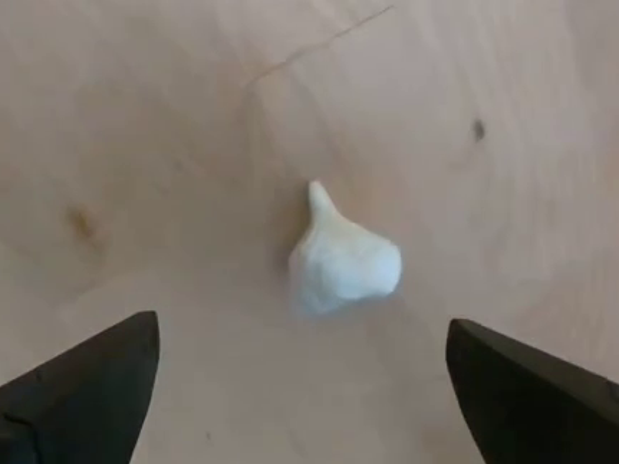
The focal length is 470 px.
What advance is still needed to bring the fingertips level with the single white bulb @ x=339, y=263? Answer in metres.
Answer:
0.023 metres
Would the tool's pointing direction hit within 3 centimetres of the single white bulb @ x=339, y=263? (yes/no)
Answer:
Yes
